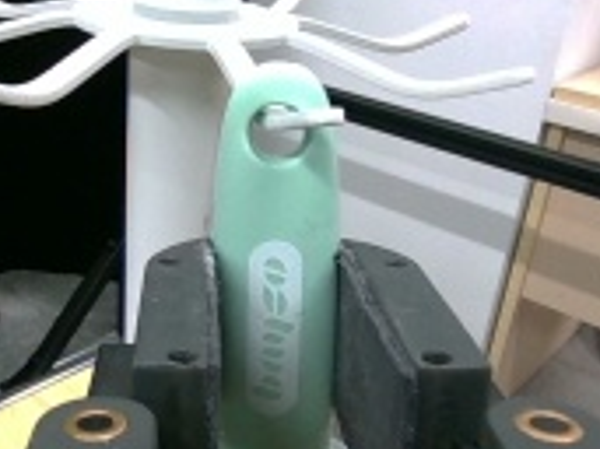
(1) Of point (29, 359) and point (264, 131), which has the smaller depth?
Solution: point (264, 131)
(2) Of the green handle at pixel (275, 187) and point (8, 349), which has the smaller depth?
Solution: green handle at pixel (275, 187)
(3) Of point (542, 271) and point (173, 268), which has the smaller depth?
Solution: point (173, 268)
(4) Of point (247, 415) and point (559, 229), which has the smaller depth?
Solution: point (247, 415)
